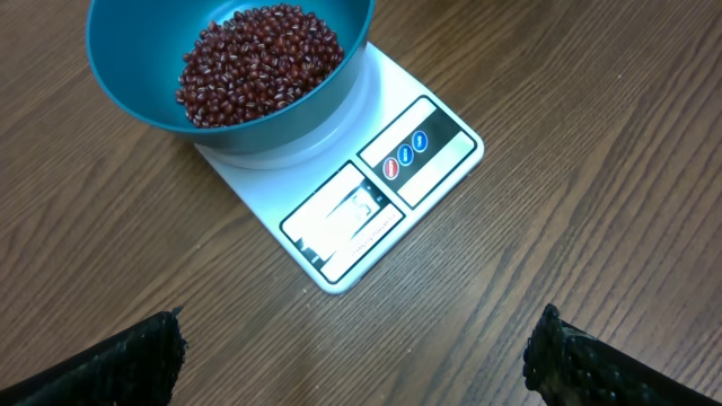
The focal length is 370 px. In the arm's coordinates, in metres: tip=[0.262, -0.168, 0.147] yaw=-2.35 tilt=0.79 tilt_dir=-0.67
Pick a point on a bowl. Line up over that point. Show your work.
Bowl: at (141, 33)
Going straight down, the gripper lands at: (384, 329)
Gap right in the image ≈ -0.155 m
Gap up in the image ≈ 0.183 m
Image right, in the arm's axes = (cos(yaw), sin(yaw)) = (cos(-2.35), sin(-2.35)) = (-0.703, -0.711)
Image up, in the arm's axes = (-sin(yaw), cos(yaw)) = (0.711, -0.703)
Move = gap right × image right + gap up × image up = -0.155 × (-0.703, -0.711) + 0.183 × (0.711, -0.703) = (0.239, -0.018) m
New position = tip + move = (0.262, -0.168) + (0.239, -0.018) = (0.501, -0.186) m
Length of the move = √(0.239² + (-0.018)²) = 0.240 m
Lined up to begin with (within 0.02 m)? 0.240 ≥ 0.02, so no
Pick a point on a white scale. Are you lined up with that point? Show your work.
White scale: at (340, 191)
Going straight down, the gripper lands at: (384, 329)
Gap right in the image ≈ -0.029 m
Gap up in the image ≈ 0.091 m
Image right, in the arm's axes = (cos(yaw), sin(yaw)) = (cos(-2.35), sin(-2.35)) = (-0.703, -0.711)
Image up, in the arm's axes = (-sin(yaw), cos(yaw)) = (0.711, -0.703)
Move = gap right × image right + gap up × image up = -0.029 × (-0.703, -0.711) + 0.091 × (0.711, -0.703) = (0.085, -0.043) m
New position = tip + move = (0.262, -0.168) + (0.085, -0.043) = (0.347, -0.211) m
Length of the move = √(0.085² + (-0.043)²) = 0.095 m
Lined up (within 0.02 m)? 0.095 ≥ 0.02, so no
